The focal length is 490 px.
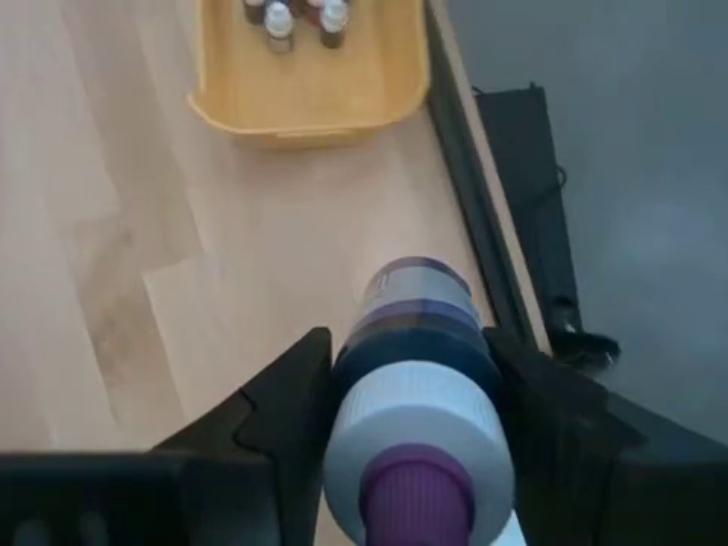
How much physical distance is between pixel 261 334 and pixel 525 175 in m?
0.529

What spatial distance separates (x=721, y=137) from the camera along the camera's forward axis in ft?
4.252

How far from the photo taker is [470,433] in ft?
0.214

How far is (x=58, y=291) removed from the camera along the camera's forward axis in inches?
13.55

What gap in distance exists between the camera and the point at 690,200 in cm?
128.4

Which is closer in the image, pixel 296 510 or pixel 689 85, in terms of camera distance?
pixel 296 510

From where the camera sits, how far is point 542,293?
2.414 ft

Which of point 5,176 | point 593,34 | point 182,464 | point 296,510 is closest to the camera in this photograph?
point 182,464

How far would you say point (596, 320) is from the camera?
4.099 ft

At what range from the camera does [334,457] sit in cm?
6.9

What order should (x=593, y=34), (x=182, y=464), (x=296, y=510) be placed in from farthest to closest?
(x=593, y=34), (x=296, y=510), (x=182, y=464)

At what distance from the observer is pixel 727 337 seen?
1.301m

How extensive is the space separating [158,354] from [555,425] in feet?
1.092

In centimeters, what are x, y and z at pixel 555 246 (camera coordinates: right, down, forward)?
(29.3, -4.1, 76.3)

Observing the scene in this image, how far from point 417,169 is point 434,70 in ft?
0.242

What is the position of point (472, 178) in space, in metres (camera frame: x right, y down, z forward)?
(0.079, -0.070, 0.364)

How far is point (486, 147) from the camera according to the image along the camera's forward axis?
38.5 cm

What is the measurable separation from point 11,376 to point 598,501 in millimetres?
395

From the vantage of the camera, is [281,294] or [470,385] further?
[281,294]

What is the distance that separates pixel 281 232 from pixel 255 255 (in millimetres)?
25

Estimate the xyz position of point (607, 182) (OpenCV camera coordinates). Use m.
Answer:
(0.614, -0.228, 1.259)

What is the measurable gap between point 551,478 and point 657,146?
1.447m

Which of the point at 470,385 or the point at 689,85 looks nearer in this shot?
the point at 470,385
